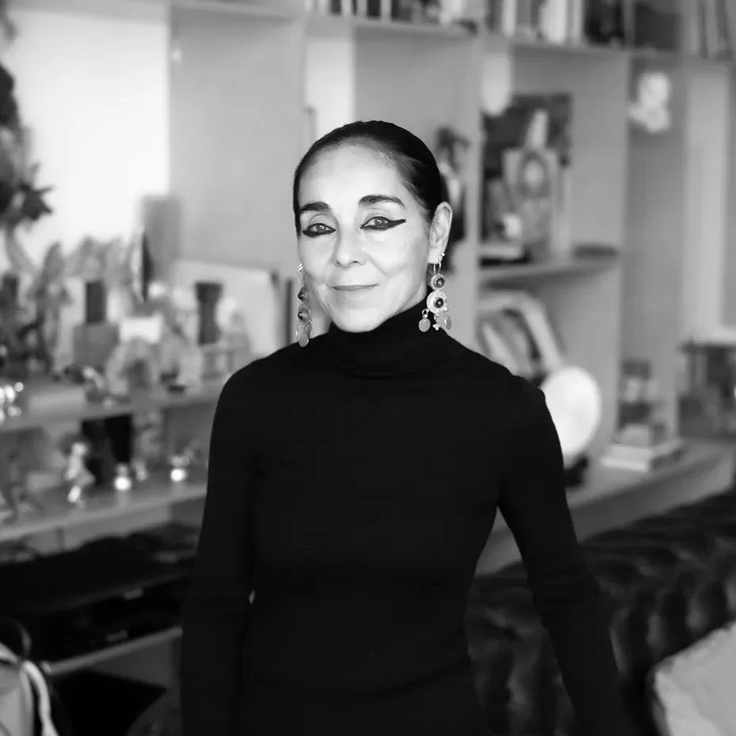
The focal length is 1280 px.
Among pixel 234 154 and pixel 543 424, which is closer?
pixel 543 424

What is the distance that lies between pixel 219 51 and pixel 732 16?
6.80ft

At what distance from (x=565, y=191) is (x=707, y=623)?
63.1 inches

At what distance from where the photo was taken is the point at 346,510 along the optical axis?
1.30 metres

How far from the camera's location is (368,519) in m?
1.30

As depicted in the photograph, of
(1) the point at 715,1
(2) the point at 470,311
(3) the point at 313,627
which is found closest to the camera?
(3) the point at 313,627

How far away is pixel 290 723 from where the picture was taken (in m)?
1.29

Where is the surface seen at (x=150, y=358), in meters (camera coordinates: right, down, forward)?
(-0.44, -0.02, 2.56)

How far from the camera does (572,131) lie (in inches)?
147

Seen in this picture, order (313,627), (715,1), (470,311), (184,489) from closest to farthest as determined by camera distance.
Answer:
(313,627) < (184,489) < (470,311) < (715,1)

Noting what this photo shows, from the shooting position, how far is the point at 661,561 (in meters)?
2.54

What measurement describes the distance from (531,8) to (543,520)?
233 cm

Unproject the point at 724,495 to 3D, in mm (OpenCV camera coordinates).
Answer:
(871, 312, 3127)

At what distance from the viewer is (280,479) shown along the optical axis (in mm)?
1317

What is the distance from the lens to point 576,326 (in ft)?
12.4

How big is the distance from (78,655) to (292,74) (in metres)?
1.24

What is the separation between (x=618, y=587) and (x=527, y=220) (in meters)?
1.43

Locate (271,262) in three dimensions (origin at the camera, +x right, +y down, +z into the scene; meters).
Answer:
(-0.21, -0.23, 2.77)

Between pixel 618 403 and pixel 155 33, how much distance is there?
1.76m

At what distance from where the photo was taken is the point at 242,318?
2.73 metres

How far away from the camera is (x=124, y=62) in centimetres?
286

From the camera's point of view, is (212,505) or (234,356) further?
(234,356)

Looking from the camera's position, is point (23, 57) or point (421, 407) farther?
point (23, 57)
